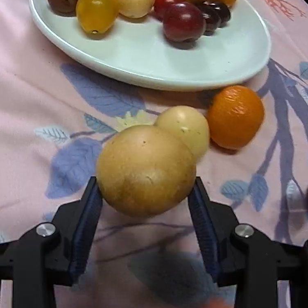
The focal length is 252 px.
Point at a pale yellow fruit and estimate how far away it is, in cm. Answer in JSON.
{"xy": [185, 127], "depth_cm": 14.9}
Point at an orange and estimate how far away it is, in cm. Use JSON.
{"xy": [235, 117], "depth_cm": 16.2}
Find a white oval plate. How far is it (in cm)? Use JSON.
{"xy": [165, 63], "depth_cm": 21.4}
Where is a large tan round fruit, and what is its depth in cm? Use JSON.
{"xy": [146, 170], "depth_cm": 10.1}
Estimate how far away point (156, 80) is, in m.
0.16
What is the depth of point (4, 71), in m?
0.18
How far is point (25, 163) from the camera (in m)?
0.14
